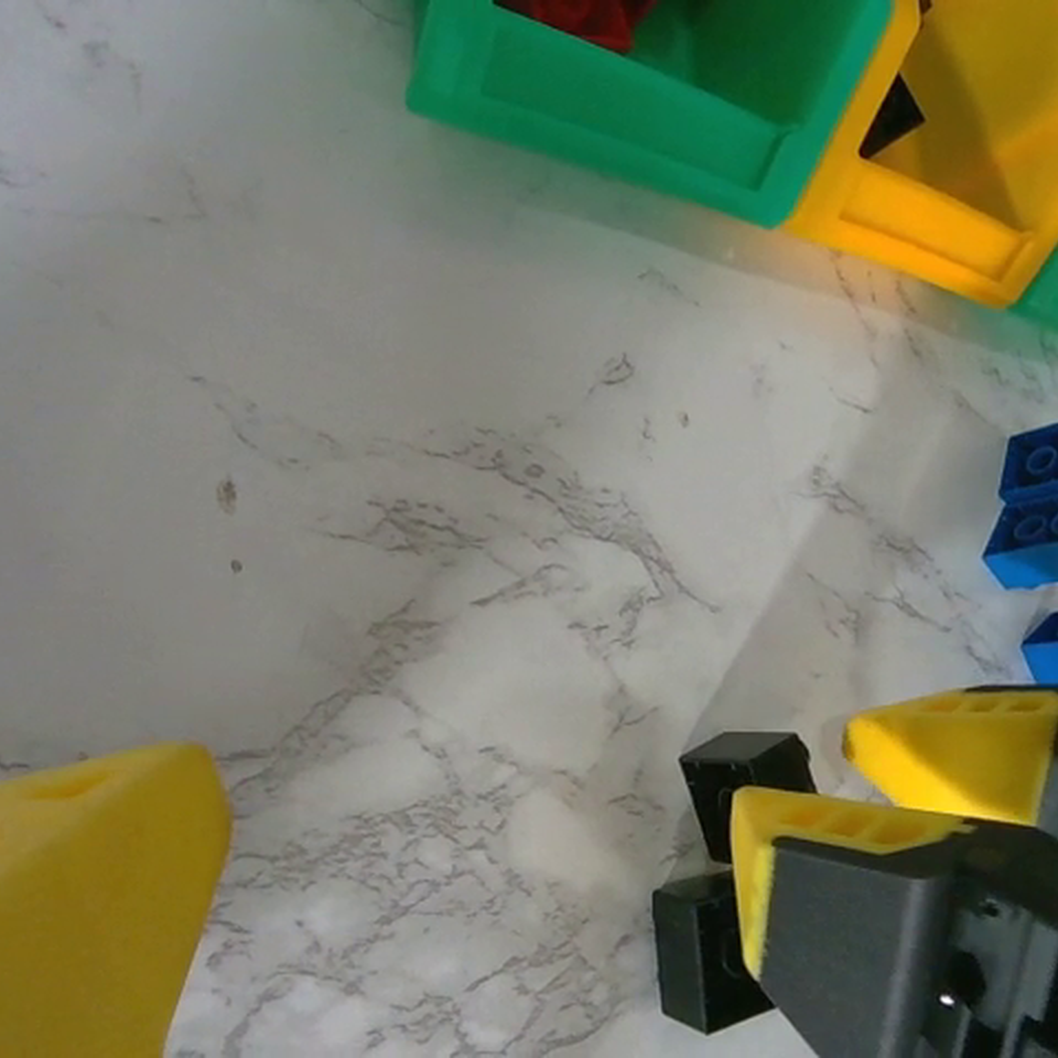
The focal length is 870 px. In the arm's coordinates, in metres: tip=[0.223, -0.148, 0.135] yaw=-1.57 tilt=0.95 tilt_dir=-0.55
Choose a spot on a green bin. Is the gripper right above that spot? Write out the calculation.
Green bin: at (724, 104)
Spot straight below the gripper: (331, 762)
Error right in the image ~ 0.076 m
Error up in the image ~ 0.180 m
Image right, in the arm's axes = (cos(yaw), sin(yaw)) = (cos(-1.57), sin(-1.57)) = (0.001, -1.000)
Image up, in the arm's axes = (-sin(yaw), cos(yaw)) = (1.000, 0.001)
Move = error right * image right + error up * image up = 0.076 * (0.001, -1.000) + 0.180 * (1.000, 0.001) = (0.180, -0.076) m
New position = tip + move = (0.223, -0.148) + (0.180, -0.076) = (0.403, -0.224) m
Length of the move = sqrt(0.180**2 + (-0.076)**2) = 0.195 m
Lined up (within 0.02 m)? 0.195 >= 0.02, so no
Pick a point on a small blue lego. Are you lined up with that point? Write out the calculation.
Small blue lego: at (1056, 461)
Spot straight below the gripper: (331, 762)
Error right in the image ~ 0.269 m
Error up in the image ~ 0.119 m
Image right, in the arm's axes = (cos(yaw), sin(yaw)) = (cos(-1.57), sin(-1.57)) = (0.001, -1.000)
Image up, in the arm's axes = (-sin(yaw), cos(yaw)) = (1.000, 0.001)
Move = error right * image right + error up * image up = 0.269 * (0.001, -1.000) + 0.119 * (1.000, 0.001) = (0.119, -0.269) m
New position = tip + move = (0.223, -0.148) + (0.119, -0.269) = (0.342, -0.417) m
Length of the move = sqrt(0.119**2 + (-0.269)**2) = 0.294 m
Lined up (within 0.02 m)? 0.294 >= 0.02, so no
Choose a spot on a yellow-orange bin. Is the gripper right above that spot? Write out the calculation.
Yellow-orange bin: at (964, 177)
Spot straight below the gripper: (331, 762)
Error right in the image ~ 0.221 m
Error up in the image ~ 0.232 m
Image right, in the arm's axes = (cos(yaw), sin(yaw)) = (cos(-1.57), sin(-1.57)) = (0.001, -1.000)
Image up, in the arm's axes = (-sin(yaw), cos(yaw)) = (1.000, 0.001)
Move = error right * image right + error up * image up = 0.221 * (0.001, -1.000) + 0.232 * (1.000, 0.001) = (0.232, -0.221) m
New position = tip + move = (0.223, -0.148) + (0.232, -0.221) = (0.455, -0.369) m
Length of the move = sqrt(0.232**2 + (-0.221)**2) = 0.320 m
Lined up (within 0.02 m)? 0.320 >= 0.02, so no
